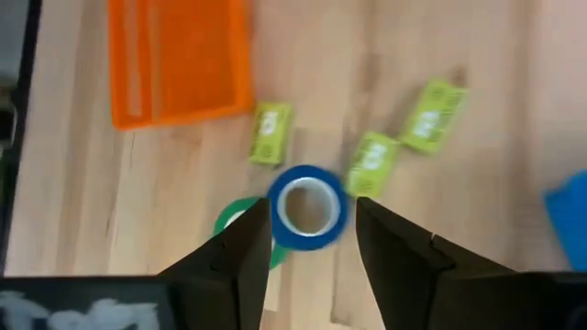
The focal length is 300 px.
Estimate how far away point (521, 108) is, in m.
0.214
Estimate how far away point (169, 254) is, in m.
0.278
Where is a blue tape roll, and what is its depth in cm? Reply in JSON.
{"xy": [307, 208], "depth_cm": 24.9}
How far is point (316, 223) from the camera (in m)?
0.246
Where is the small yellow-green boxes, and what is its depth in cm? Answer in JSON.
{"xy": [272, 133], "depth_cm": 24.7}
